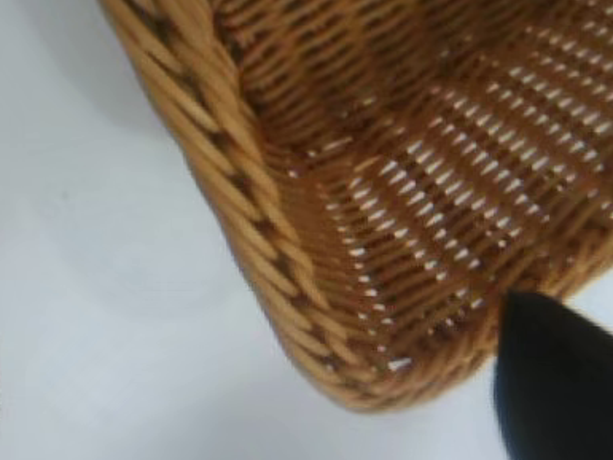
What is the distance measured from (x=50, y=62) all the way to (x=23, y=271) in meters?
0.069

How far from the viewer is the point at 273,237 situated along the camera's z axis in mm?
189

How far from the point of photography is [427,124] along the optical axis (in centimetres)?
27.6

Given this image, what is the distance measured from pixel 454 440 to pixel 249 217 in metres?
0.260

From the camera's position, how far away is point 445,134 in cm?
27.2

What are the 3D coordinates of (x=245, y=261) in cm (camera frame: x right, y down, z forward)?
(-1.4, 0.7, 19.1)

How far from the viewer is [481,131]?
0.884ft

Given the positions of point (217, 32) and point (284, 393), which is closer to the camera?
point (217, 32)

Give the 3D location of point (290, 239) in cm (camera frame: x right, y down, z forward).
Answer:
(-0.4, 0.2, 19.3)

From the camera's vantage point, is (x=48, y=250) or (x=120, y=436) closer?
(x=48, y=250)

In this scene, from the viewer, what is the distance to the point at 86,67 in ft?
0.797

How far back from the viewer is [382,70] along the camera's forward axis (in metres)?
0.270

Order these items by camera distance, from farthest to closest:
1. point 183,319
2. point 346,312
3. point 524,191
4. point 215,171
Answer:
point 183,319, point 524,191, point 346,312, point 215,171

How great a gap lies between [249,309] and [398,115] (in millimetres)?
92

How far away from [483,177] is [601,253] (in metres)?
0.043

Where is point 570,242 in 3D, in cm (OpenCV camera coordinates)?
(7.3, 0.3, 23.6)

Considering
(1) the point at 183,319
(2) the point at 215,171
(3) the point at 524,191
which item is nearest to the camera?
(2) the point at 215,171

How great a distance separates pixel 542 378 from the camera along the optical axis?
11.2 centimetres

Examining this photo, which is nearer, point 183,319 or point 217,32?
point 217,32

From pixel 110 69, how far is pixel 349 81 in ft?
0.250

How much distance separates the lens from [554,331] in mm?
108

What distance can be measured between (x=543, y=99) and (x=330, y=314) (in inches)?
4.58

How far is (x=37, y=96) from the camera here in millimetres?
240
